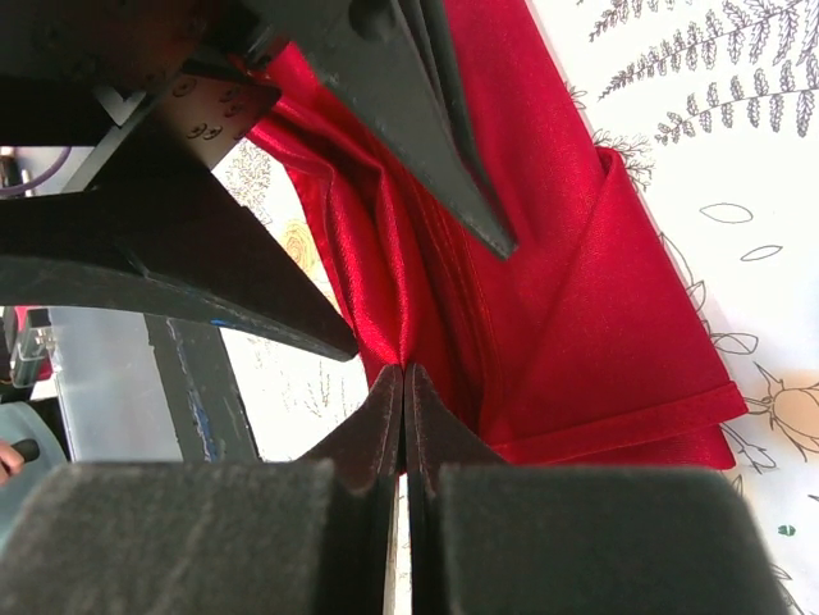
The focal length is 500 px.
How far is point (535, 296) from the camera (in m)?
0.163
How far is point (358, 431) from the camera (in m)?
0.094
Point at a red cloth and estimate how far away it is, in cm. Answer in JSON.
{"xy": [570, 351], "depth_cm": 15.4}
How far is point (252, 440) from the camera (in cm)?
32.9
